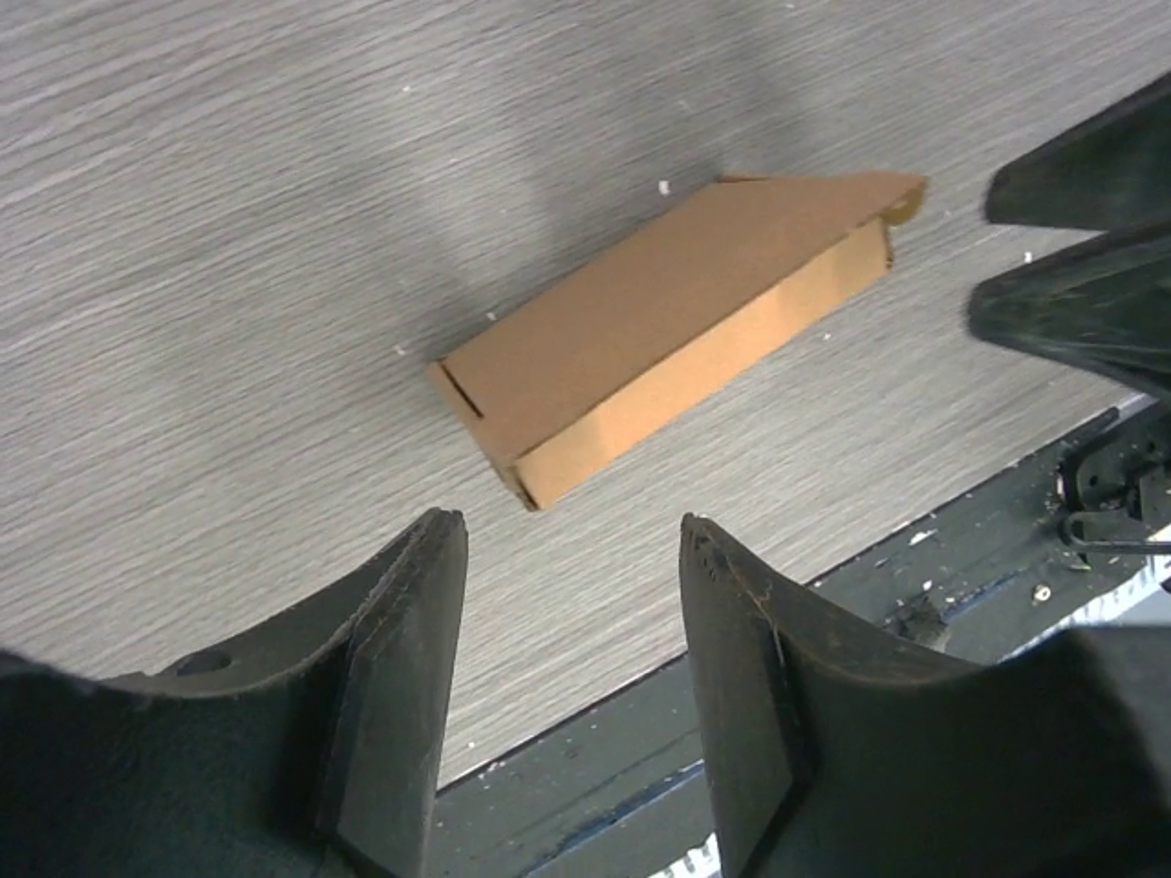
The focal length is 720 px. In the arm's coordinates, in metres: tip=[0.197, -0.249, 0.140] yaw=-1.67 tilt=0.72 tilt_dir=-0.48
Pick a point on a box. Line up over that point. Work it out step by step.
Box: pixel (568, 383)
Going straight down, the gripper lands at: (524, 482)
Error right in the image ≈ 0.015 m
Error up in the image ≈ 0.024 m
Image right, in the arm's axes = (cos(yaw), sin(yaw)) = (cos(-1.67), sin(-1.67)) = (-0.099, -0.995)
Image up, in the arm's axes = (-sin(yaw), cos(yaw)) = (0.995, -0.099)
Move = error right × image right + error up × image up = 0.015 × (-0.099, -0.995) + 0.024 × (0.995, -0.099) = (0.022, -0.017) m
Target = tip + move = (0.197, -0.249) + (0.022, -0.017) = (0.219, -0.266) m
Length of the move = √(0.022² + (-0.017)²) = 0.028 m
Lined up already (within 0.02 m)? 0.028 ≥ 0.02, so no
